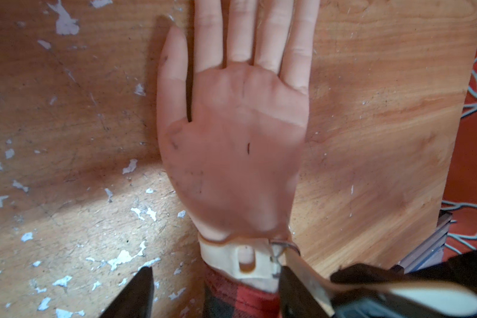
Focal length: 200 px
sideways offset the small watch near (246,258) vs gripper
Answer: Right by 0.8 inches.
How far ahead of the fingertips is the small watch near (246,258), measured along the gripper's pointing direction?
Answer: Roughly 0.9 inches.
